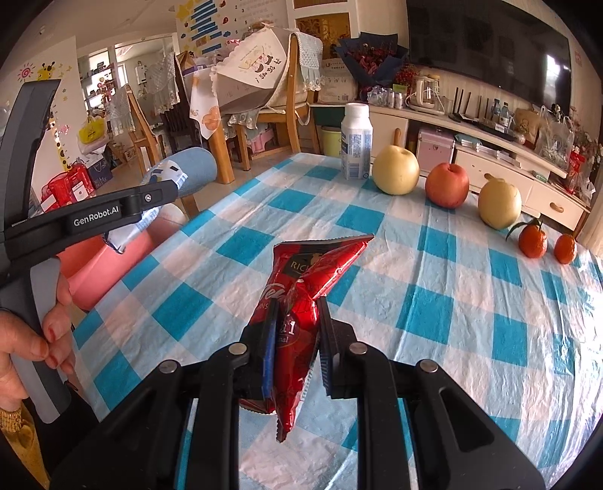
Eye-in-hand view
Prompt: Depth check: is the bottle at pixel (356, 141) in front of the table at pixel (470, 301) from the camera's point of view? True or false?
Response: False.

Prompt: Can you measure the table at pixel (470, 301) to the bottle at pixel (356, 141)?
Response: 11.5 in.

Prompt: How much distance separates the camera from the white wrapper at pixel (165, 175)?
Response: 6.7 in.

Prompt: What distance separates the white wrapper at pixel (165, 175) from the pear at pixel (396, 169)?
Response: 11.9 in.

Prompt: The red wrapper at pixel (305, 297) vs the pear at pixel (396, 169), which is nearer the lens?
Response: The red wrapper.

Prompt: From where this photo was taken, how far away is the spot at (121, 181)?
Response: 78.1 in.

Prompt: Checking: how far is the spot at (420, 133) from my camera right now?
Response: 40.8 in.

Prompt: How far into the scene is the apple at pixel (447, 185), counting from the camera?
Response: 11.3 in.

